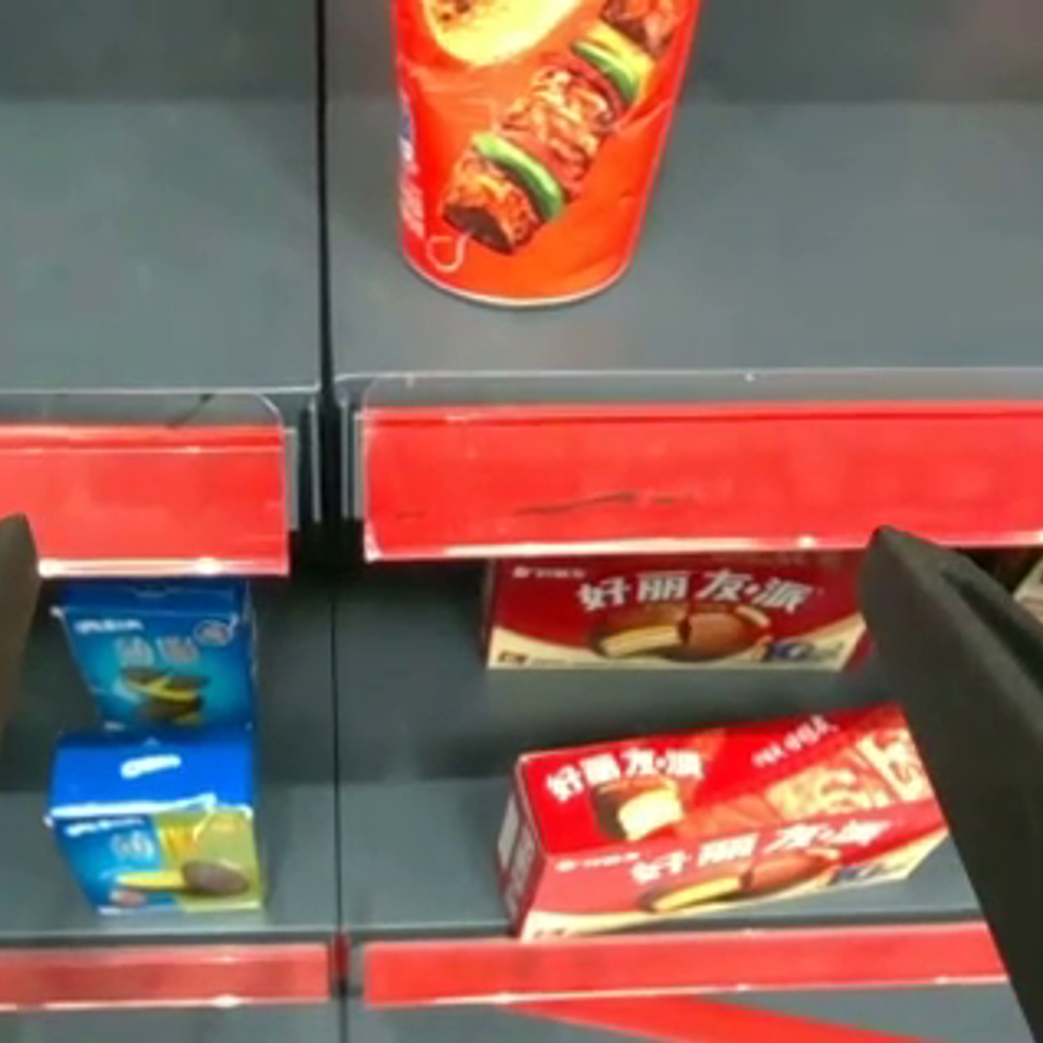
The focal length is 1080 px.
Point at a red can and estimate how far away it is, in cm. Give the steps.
Location: (539, 80)
Edge pixels: (401, 152), (660, 152)
Apparent size = 660 − 401 = 259 px
Actual size ≈ 7.1 cm
Distance = focal length × actual size ÷ apparent size = 1080 × 7.1 ÷ 259 = 29.6 cm
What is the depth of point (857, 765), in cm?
54.5
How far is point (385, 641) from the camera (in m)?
0.715
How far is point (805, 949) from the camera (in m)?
0.607
